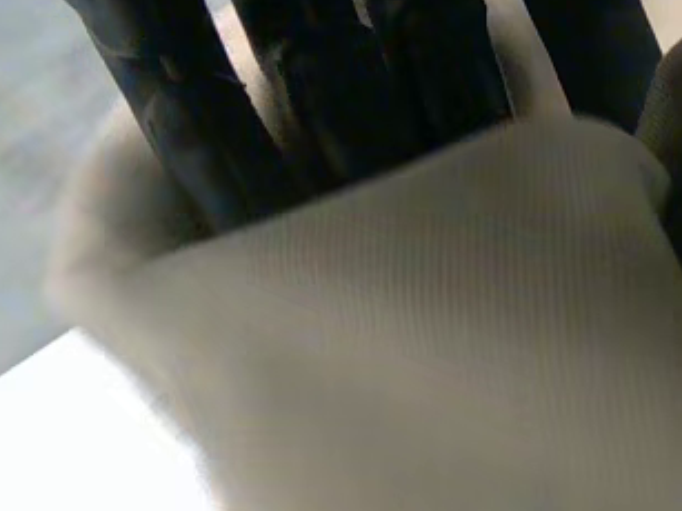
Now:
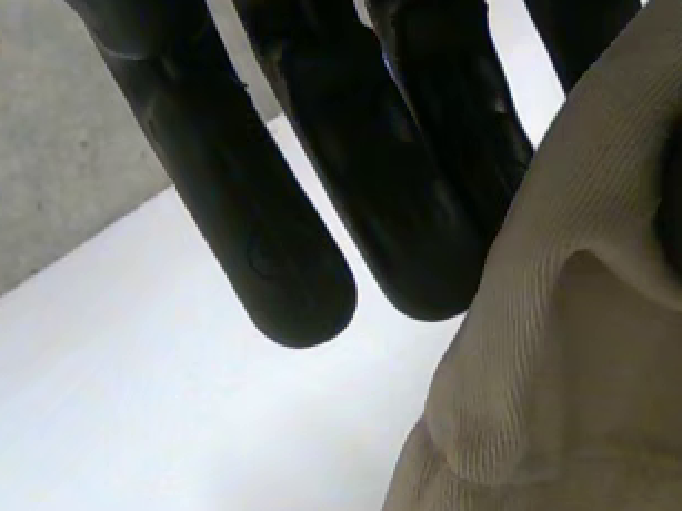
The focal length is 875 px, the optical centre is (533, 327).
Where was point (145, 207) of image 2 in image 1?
out of view
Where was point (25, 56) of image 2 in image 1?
out of view
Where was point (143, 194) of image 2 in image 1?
out of view
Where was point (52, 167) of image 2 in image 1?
out of view
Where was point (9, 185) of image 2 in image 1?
out of view
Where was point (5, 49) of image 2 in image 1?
out of view
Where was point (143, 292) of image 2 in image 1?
out of view
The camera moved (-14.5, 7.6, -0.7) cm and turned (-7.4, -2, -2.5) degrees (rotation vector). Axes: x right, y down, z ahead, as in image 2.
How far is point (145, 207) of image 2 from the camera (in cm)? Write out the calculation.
Same point in image 1: out of view, so can't triangulate
Estimated depth ≈ 56.1 cm
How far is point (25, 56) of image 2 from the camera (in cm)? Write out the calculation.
Same point in image 1: out of view, so can't triangulate
Estimated depth ≈ 51.8 cm
